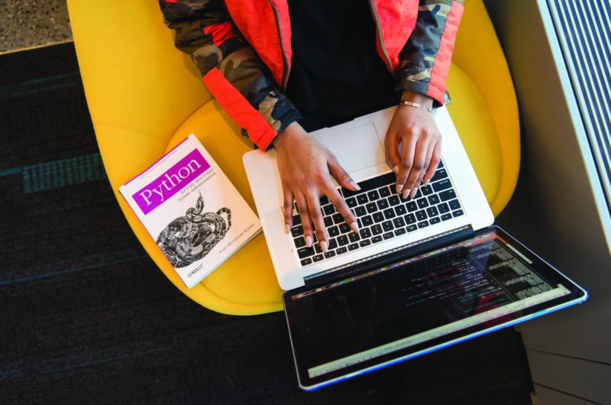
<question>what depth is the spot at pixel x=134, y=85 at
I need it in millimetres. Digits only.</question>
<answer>968</answer>
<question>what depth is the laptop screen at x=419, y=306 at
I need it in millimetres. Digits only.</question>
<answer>797</answer>
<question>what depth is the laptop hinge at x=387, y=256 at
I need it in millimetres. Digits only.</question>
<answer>867</answer>
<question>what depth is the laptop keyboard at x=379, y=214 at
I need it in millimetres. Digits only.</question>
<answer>877</answer>
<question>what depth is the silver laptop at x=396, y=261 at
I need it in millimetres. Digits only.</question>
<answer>860</answer>
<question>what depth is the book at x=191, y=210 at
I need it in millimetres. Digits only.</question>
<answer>928</answer>
